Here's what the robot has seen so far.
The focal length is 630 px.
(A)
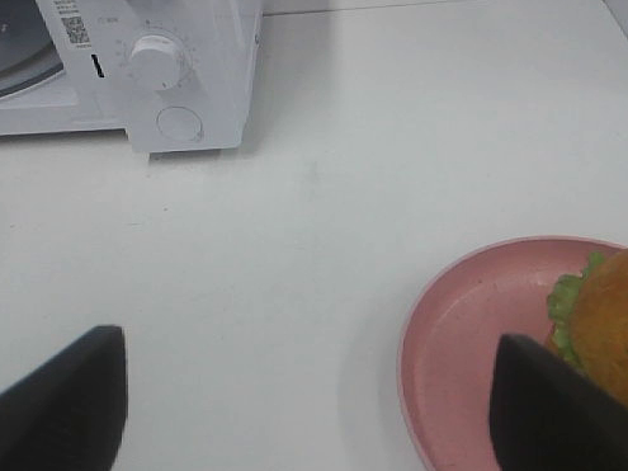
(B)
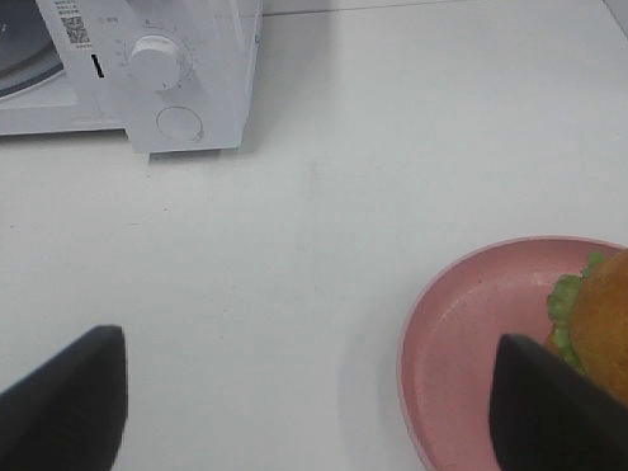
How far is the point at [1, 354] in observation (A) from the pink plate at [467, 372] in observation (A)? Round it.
30 cm
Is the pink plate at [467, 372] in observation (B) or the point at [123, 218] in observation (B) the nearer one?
the pink plate at [467, 372] in observation (B)
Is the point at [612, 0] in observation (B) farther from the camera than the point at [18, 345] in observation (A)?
yep
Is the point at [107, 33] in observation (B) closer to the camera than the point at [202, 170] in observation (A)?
yep
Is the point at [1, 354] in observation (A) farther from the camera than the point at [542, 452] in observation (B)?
yep
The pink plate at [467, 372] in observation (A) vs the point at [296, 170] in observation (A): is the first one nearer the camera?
yep
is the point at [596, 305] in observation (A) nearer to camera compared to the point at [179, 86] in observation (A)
yep
